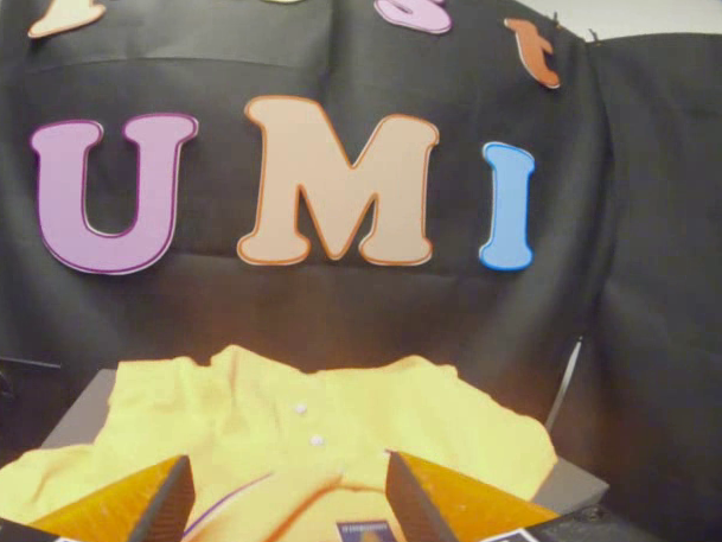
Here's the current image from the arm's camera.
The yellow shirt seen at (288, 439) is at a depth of 22 cm.
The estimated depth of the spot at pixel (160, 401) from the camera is 23 cm.
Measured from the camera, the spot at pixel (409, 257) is 68 cm away.
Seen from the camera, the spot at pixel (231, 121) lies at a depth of 55 cm.
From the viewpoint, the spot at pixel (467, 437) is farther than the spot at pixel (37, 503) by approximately 12 cm.
